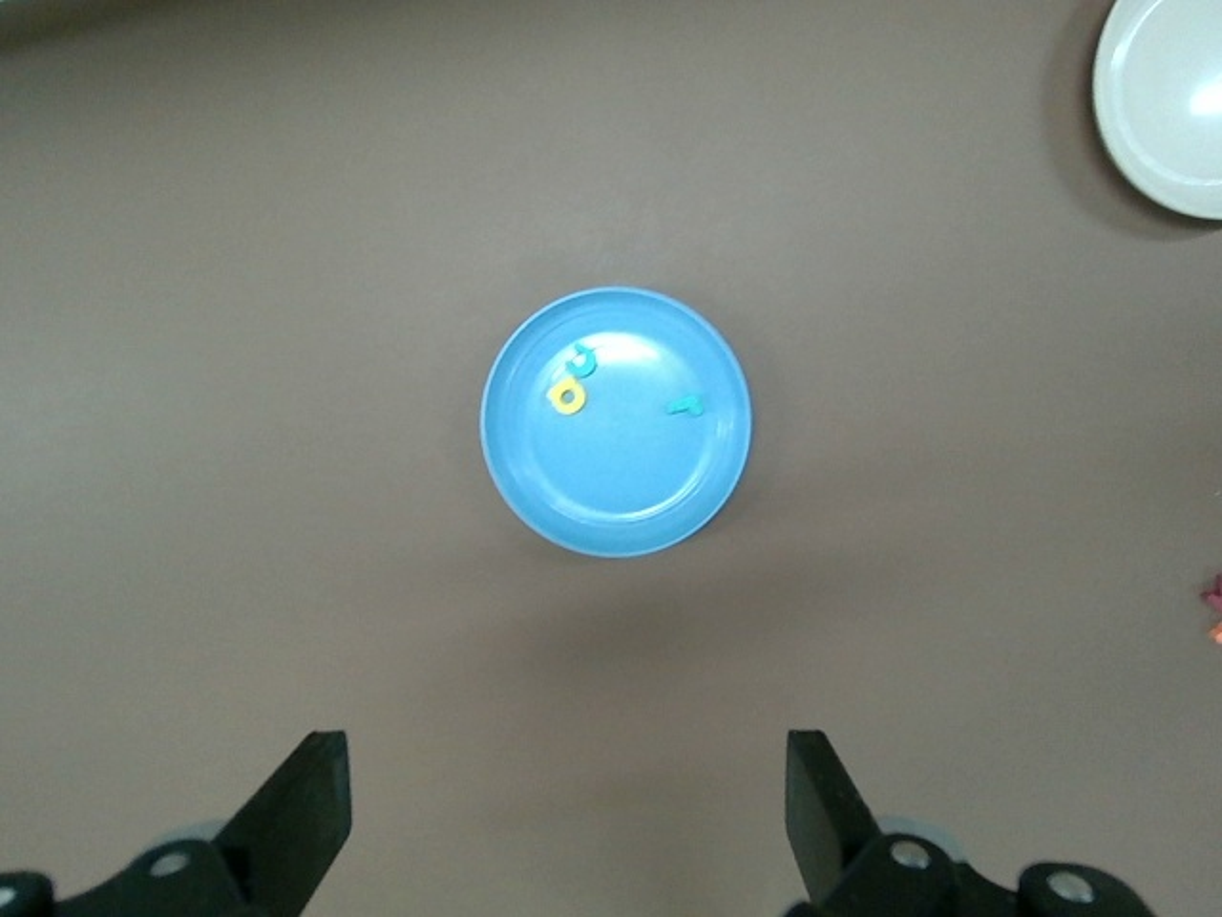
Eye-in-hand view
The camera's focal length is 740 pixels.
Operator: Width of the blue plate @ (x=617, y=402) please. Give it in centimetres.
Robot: 19.6
